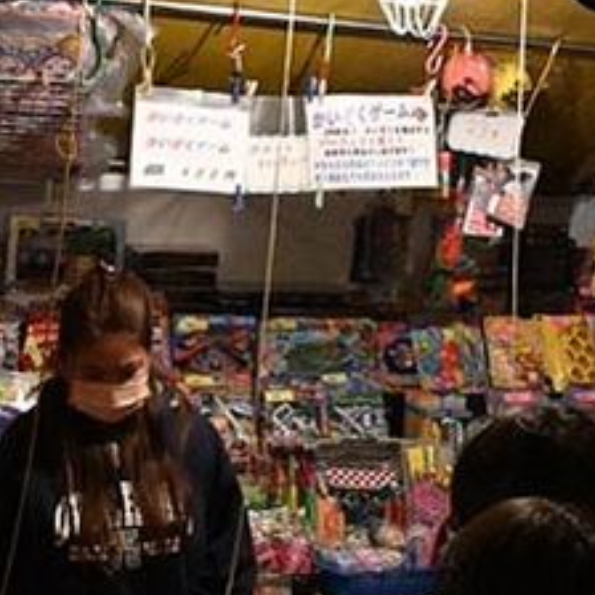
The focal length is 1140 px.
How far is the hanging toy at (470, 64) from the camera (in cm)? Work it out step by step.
Edge pixels: (465, 31), (465, 104)
Actual size ≈ 22.2 cm
Size in pixels = 104 − 31 = 73 px
Distance from the camera = focal length × actual size ÷ size in pixels = 1140 × 22.2 ÷ 73 = 346.7 cm
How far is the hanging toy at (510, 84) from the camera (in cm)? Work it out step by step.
Edge pixels: (512, 59), (512, 108)
Actual size ≈ 15.4 cm
Size in pixels = 108 − 59 = 49 px
Distance from the camera = focal length × actual size ÷ size in pixels = 1140 × 15.4 ÷ 49 = 358.3 cm
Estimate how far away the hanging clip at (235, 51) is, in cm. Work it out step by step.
Edge pixels: (235, 4), (238, 98)
Actual size ≈ 26.2 cm
Size in pixels = √((238 − 235)² + (98 − 4)²) = 94 px
Distance from the camera = focal length × actual size ÷ size in pixels = 1140 × 26.2 ÷ 94 = 317.7 cm
